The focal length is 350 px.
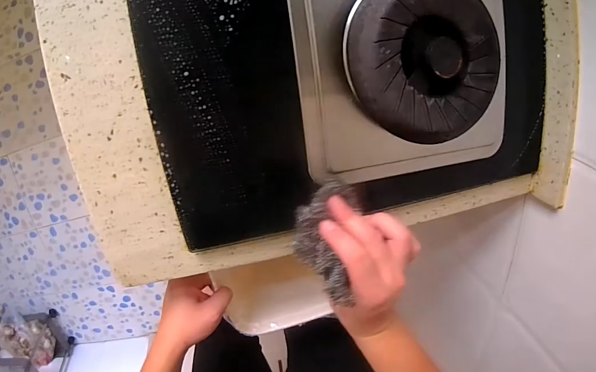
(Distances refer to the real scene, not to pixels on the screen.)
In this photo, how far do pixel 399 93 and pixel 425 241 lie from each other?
0.499m

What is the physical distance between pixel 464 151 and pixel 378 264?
6.18 inches

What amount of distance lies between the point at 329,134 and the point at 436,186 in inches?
5.64

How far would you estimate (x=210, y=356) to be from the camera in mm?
676

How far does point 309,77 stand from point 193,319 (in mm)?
304

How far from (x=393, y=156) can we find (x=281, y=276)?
0.307m

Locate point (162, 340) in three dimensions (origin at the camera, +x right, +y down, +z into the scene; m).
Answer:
(-0.163, 0.187, 0.374)

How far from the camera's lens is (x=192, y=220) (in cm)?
31.6

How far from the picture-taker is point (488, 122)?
344 millimetres

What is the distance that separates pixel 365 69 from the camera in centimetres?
26.1

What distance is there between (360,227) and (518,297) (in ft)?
1.256

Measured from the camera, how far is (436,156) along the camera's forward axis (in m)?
0.341

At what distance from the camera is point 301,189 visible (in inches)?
12.76

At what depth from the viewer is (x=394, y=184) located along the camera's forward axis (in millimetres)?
348

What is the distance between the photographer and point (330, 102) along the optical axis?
299mm

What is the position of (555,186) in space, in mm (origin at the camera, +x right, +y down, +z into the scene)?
(336, -3, 367)

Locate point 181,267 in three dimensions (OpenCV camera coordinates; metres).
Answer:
(-0.122, 0.085, 0.345)

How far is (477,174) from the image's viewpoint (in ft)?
1.236

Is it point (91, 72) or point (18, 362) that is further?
point (18, 362)
